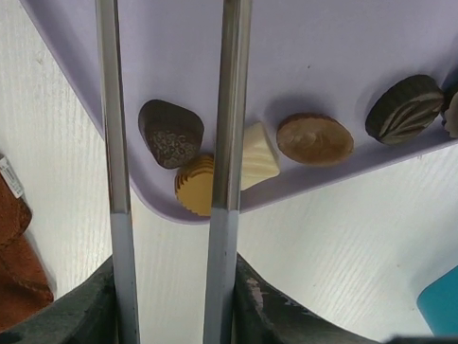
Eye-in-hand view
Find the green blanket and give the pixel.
I don't see any green blanket in this image.
At which pixel can you see a dark chocolate, and how far away, in mm?
[171, 133], 192 mm
